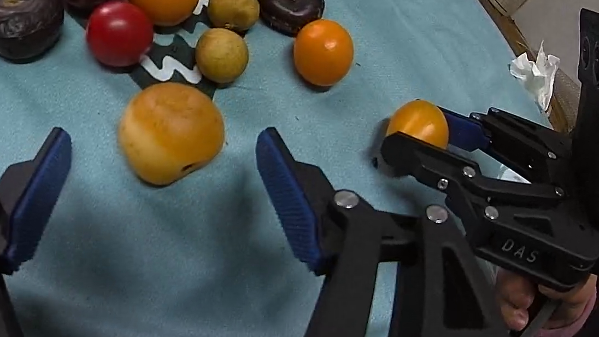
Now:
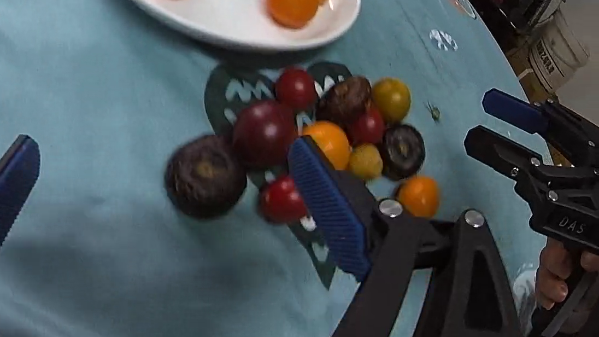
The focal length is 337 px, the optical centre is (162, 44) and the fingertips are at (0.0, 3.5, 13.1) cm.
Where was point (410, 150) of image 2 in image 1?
out of view
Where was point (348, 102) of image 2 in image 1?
out of view
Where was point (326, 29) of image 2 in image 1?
out of view
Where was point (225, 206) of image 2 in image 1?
[42, 44]
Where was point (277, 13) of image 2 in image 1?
out of view
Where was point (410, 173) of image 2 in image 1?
[306, 21]
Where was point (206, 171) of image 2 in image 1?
[12, 2]
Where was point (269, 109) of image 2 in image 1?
out of view
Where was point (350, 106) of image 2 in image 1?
out of view
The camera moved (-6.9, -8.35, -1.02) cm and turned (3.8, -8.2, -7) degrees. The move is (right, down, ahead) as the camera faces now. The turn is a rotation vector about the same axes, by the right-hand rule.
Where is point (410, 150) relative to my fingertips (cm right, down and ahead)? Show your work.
Same point in image 1: out of view, so can't triangulate
Depth ~ 18.8 cm
Right of the camera ~ 18.1 cm
Down from the camera ~ 7.7 cm
Offset = (right, down, depth) - fingertips = (18.1, 7.7, 18.8) - (0.0, 3.5, 13.1) = (18.1, 4.2, 5.7) cm
Would the fingertips close on that exact spot? no
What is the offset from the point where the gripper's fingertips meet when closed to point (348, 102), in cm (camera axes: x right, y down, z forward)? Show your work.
Same point in image 1: out of view, so can't triangulate
Depth ~ 19.6 cm
Right of the camera ~ 12.3 cm
Down from the camera ~ 3.8 cm
Offset = (right, down, depth) - fingertips = (12.3, 3.8, 19.6) - (0.0, 3.5, 13.1) = (12.3, 0.3, 6.5) cm
Would the fingertips close on that exact spot? no
